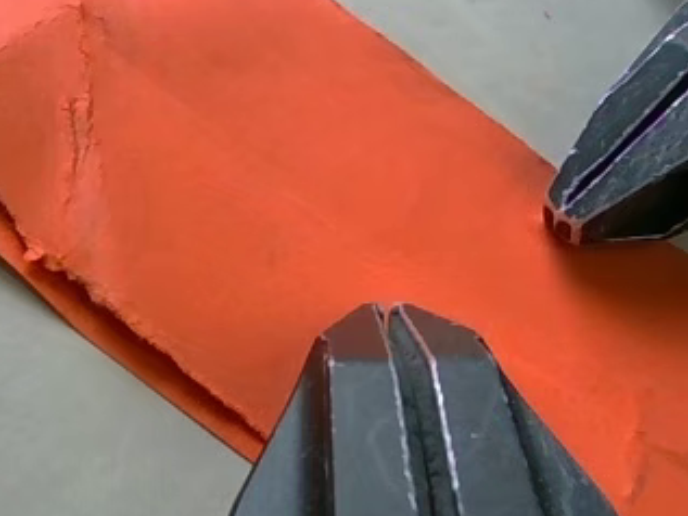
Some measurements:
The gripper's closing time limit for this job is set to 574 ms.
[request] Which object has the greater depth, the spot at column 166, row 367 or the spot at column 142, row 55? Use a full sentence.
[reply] Between the spot at column 142, row 55 and the spot at column 166, row 367, the one that lies farther from the camera is the spot at column 142, row 55.
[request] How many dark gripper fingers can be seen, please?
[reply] There are two dark gripper fingers in view.
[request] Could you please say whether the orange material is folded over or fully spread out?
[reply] Folded over
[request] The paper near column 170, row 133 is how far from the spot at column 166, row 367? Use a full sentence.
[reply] The actual distance between the spot at column 166, row 367 and the paper near column 170, row 133 is close to 3.3 centimetres.
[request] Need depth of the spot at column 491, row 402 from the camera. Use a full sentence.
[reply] The spot at column 491, row 402 is at a depth of 7.0 centimetres.
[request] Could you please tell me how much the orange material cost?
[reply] I'm sorry, but the photo can't show what the orange material cost.
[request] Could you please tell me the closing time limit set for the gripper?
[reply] 574 ms
